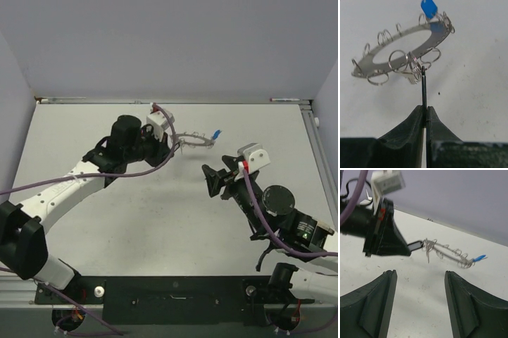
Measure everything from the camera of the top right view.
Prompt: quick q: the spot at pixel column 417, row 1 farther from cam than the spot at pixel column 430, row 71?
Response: Yep

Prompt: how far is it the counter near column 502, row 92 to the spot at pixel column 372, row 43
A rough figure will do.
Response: Straight line: 0.35 metres.

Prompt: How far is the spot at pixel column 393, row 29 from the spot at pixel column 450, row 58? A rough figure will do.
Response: About 0.17 metres, straight-line.

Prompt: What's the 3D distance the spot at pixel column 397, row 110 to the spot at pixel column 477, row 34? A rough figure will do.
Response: Roughly 0.30 metres in a straight line.

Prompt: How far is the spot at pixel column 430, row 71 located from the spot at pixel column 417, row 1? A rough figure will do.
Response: 0.22 metres

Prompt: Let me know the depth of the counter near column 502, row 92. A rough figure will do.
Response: 0.43 metres or so.

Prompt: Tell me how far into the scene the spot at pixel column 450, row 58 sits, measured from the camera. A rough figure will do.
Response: Approximately 0.44 metres.

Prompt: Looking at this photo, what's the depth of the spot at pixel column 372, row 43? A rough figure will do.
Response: Roughly 0.44 metres.

